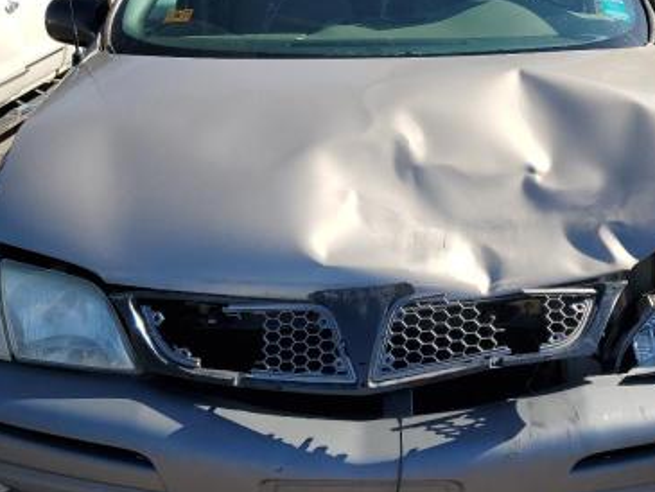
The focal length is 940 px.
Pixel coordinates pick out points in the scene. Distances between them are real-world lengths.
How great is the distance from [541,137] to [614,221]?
1.23 ft

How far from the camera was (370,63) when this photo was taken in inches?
110

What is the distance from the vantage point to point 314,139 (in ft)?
7.64

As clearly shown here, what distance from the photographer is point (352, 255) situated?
198 centimetres

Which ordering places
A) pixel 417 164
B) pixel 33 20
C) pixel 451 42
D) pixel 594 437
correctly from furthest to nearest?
pixel 33 20, pixel 451 42, pixel 417 164, pixel 594 437

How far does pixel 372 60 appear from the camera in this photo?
2.84 meters

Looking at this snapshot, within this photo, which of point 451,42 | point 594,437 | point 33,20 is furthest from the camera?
point 33,20

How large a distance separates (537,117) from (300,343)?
92 cm

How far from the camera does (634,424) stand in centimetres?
186

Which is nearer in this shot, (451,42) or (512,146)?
(512,146)

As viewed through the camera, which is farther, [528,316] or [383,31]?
[383,31]

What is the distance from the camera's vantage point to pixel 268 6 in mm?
3243

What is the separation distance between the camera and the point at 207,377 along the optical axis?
1995mm

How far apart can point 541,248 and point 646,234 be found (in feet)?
0.80

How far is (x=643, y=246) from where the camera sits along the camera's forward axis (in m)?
2.00

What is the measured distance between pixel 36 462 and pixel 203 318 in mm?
457

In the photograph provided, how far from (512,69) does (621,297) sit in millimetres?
912

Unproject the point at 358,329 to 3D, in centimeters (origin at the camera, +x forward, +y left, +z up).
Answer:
(195, -6, -17)

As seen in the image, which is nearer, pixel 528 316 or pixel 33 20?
pixel 528 316

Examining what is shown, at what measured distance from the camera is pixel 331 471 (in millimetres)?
1841

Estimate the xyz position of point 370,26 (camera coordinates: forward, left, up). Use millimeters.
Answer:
(3099, -144, 733)

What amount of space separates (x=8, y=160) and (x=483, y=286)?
130cm

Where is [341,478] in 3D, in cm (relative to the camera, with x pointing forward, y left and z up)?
(183, -3, -45)
